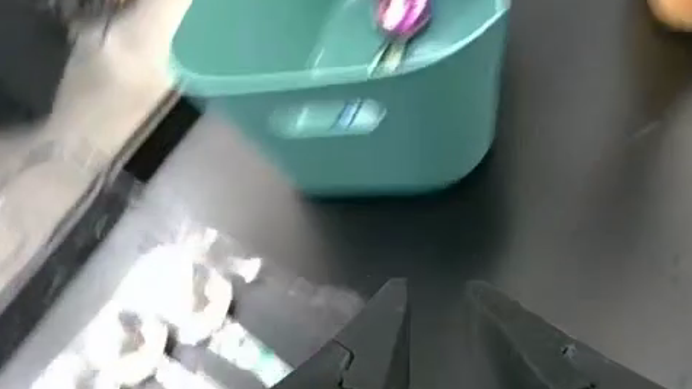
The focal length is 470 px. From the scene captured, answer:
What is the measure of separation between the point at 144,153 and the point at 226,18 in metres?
0.15

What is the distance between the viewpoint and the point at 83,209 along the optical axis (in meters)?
0.39

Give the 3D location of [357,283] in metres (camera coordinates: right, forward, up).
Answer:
(0.008, 0.285, -0.054)

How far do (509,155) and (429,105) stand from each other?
10.5 cm

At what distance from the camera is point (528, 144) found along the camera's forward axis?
0.999 feet

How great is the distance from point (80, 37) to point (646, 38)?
2.84 meters

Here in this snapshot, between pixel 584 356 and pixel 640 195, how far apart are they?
239 millimetres

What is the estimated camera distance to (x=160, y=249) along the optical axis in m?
0.35

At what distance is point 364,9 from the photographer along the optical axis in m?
0.44

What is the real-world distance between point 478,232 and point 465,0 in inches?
8.77

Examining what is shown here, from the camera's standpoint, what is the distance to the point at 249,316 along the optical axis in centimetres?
29.4

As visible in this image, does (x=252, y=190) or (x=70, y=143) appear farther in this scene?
(x=70, y=143)

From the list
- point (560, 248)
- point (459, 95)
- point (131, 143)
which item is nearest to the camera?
point (459, 95)

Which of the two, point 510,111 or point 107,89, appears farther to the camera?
point 107,89

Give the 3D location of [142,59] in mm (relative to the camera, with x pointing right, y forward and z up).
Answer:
(-923, 2285, 617)

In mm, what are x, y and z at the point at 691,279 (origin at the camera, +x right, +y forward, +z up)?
(178, 223, -43)

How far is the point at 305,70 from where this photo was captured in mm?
405

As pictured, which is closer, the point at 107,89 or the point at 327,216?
the point at 327,216

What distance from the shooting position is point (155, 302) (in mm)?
321

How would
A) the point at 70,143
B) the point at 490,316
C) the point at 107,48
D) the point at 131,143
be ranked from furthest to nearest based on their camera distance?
the point at 107,48 > the point at 70,143 > the point at 131,143 > the point at 490,316

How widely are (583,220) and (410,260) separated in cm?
10.4

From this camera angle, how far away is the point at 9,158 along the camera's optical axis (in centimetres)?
211.4

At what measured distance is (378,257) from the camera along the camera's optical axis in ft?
0.96
